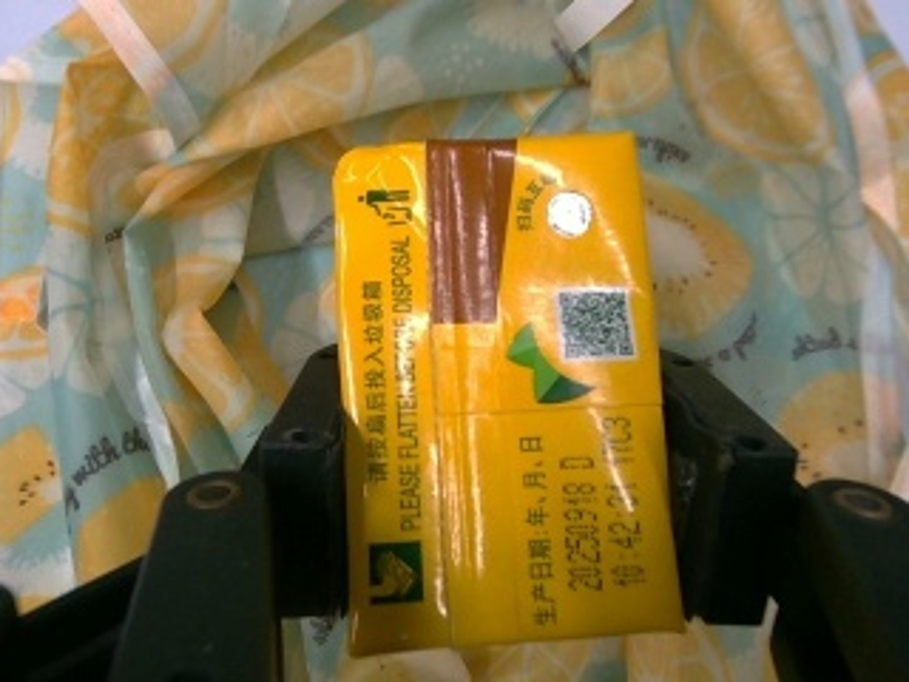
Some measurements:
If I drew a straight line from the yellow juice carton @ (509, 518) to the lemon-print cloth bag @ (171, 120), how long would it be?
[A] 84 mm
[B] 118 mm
B
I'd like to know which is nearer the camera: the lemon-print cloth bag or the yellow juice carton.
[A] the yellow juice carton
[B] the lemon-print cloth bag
A
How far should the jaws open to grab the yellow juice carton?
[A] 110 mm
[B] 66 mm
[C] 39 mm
C
